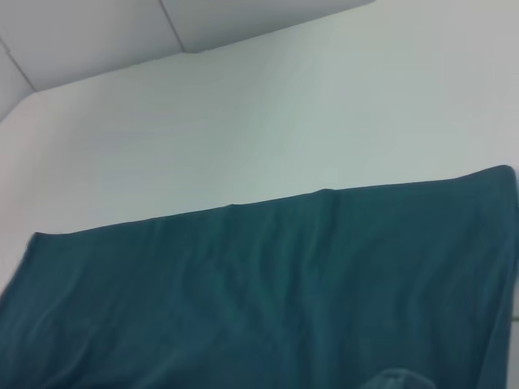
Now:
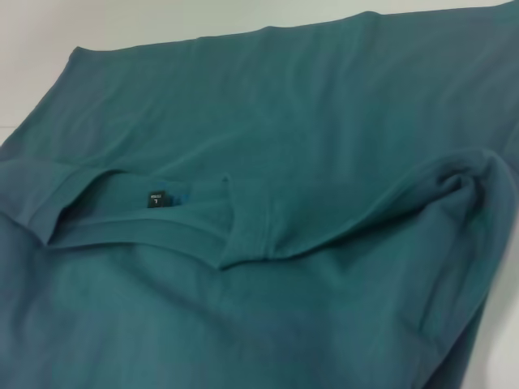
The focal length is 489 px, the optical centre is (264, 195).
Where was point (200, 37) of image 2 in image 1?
[162, 216]
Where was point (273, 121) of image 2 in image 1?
[242, 328]
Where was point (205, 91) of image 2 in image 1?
[169, 287]
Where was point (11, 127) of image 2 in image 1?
out of view
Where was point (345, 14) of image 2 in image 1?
[305, 189]
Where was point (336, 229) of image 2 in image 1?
out of view
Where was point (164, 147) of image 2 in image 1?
[127, 365]
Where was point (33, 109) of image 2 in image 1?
out of view
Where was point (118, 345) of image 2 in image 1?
out of view
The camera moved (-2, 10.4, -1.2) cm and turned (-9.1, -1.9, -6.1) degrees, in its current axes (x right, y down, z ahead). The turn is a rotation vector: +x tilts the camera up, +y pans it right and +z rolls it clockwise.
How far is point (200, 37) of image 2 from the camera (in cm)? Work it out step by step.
Match in image 1: (162, 216)
Lens distortion: small
Corrected for the turn = (162, 216) rotated by (9.1, 1.9, 6.1) degrees = (181, 128)
Parallax in y = 128 − 37 = 91 px
Pixels from centre = 128 − 195 = -67 px
Depth = (focal length × move down − pixels from centre × move ahead) ÷ parallax = (489 × 10.4 − (-67) × (-1.2)) ÷ 91 = (5085.6 − 80.4) ÷ 91 = 5005.2 ÷ 91 = 55.0 cm
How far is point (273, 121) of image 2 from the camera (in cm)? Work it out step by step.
Match in image 1: (242, 328)
Lens distortion: small
Corrected for the turn = (242, 328) rotated by (9.1, 1.9, 6.1) degrees = (249, 245)
Parallax in y = 245 − 121 = 124 px
Pixels from centre = 245 − 195 = 50 px
Depth = (focal length × move down − pixels from centre × move ahead) ÷ parallax = (489 × 10.4 − 50 × (-1.2)) ÷ 124 = (5085.6 − (-60)) ÷ 124 = 5145.6 ÷ 124 = 41.5 cm
